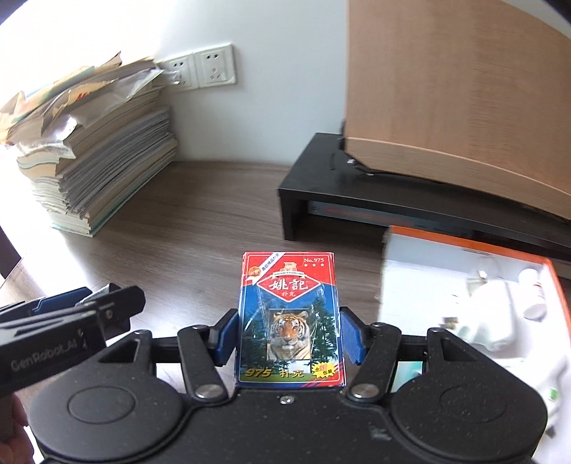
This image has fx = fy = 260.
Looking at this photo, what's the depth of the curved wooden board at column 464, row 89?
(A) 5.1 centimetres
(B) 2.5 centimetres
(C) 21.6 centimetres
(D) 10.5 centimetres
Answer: C
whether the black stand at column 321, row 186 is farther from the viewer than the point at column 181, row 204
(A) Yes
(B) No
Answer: B
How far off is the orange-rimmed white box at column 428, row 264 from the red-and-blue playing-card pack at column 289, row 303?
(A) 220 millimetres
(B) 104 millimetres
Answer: A
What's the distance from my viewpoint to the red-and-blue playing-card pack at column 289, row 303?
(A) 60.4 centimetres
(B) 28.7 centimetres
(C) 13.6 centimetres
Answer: C
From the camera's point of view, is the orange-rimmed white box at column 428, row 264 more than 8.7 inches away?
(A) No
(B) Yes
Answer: B
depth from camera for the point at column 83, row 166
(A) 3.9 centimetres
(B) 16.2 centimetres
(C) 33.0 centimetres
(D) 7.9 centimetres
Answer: C
